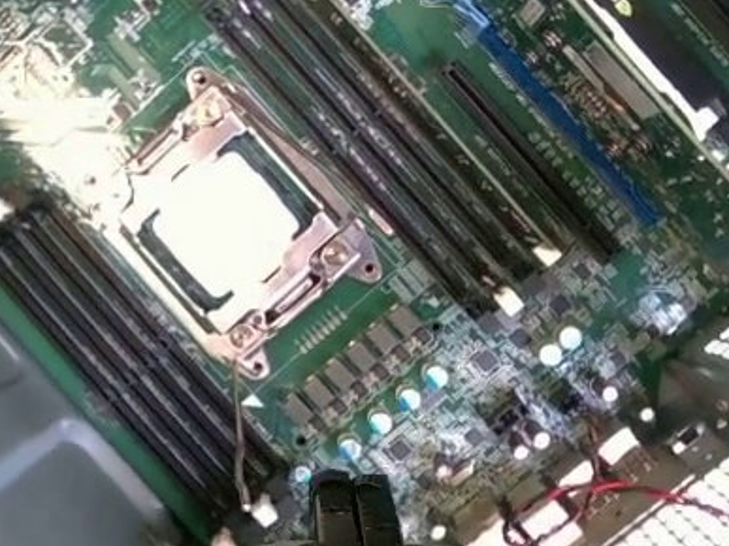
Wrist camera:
1. What's the distance between the cpu seen at column 221, row 215 and point column 584, row 535? I need it in millimetres. A rough figure will do. Spell it out.
one hundred sixty-nine millimetres
2. Estimate the distance from the camera to the cpu seen at column 221, row 215. I need it in millimetres. A rough figure will do. Spell it out.
two hundred sixty-seven millimetres
3. Measure the straight-line distance from the metal-framed socket seen at column 330, row 264 to point column 259, row 458. I need it in millimetres. A rough figure will do. Spell it out.
seventy-nine millimetres
4. How far does the camera sit from point column 564, row 264? I need it in millimetres. A rough figure will do. Spell it out.
two hundred seventy-nine millimetres
5. Point column 613, row 509 from point column 564, row 264, distance? I need it in millimetres. A rough figure will do. Spell it out.
eighty-seven millimetres
6. Checking: how far is the metal-framed socket seen at column 330, row 264 from my camera right now? I need it in millimetres. A rough figure will do. Spell it out.
two hundred seventy-one millimetres
